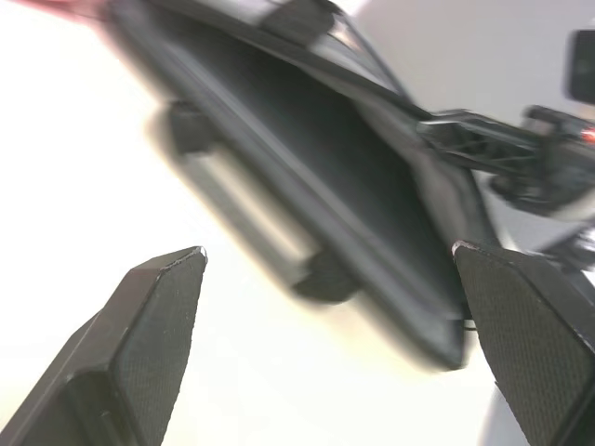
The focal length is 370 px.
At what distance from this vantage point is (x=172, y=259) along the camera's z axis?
8.5cm

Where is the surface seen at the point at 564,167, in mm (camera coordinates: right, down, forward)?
(154, -31, 208)

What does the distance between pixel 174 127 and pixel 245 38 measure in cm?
7.1

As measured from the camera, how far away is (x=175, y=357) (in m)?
0.08

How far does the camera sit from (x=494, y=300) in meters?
0.08

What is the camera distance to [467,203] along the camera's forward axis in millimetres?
241

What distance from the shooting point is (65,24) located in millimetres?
223

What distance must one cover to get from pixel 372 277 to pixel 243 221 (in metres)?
0.09

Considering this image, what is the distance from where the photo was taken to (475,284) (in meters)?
0.09

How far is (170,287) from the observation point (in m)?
0.08

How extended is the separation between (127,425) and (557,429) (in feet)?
0.24

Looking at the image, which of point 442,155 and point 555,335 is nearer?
point 555,335

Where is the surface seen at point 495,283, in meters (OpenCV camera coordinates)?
(0.044, 0.014, 0.082)

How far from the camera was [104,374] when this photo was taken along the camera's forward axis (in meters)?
0.06

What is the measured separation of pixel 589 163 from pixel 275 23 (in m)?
0.20

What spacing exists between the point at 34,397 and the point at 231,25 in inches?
8.74

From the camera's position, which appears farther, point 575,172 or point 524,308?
point 575,172

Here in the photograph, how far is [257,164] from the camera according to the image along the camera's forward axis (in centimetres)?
23.2

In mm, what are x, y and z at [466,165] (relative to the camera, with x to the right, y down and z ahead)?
(105, -35, 228)

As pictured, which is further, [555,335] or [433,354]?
[433,354]

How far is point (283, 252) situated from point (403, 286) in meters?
0.09
